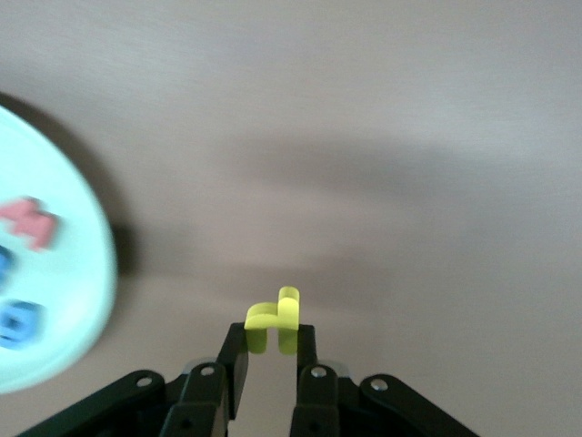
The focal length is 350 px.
[request] I want to know how far pixel [27, 357] is from the camera. I need it in inches.
[reply] Somewhere near 9.3 inches.
[request] In this picture, how far from the camera is pixel [435, 122] (inches)?
[reply] It's 9.2 inches away.
[request] Give the 3D distance separating pixel [384, 80] and pixel [124, 340]. I need it in inches.
[reply] Straight line: 10.1 inches.
[request] When you look at this photo, can you tell me which of the two, pixel [310, 318] or pixel [384, 80], is positioned farther away from the camera that took it?
[reply] I'd go with pixel [310, 318].
[request] So which is further, pixel [50, 129] or pixel [124, 340]?
[reply] Pixel [124, 340], I'd say.
[request] Estimate depth: pixel [123, 226]. I need it in inches.
[reply] About 9.1 inches.
